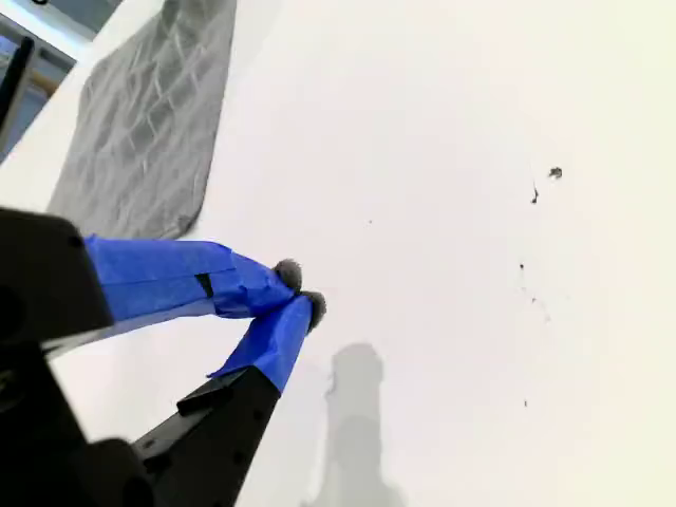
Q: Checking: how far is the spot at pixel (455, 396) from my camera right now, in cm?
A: 14.4
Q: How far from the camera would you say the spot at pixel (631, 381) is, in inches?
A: 4.6
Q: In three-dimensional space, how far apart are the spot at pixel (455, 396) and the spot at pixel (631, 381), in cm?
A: 4.7
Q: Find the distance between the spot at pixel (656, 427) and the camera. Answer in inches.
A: 4.3
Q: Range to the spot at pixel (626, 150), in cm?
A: 13.8
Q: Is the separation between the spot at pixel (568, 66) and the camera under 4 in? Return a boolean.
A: false
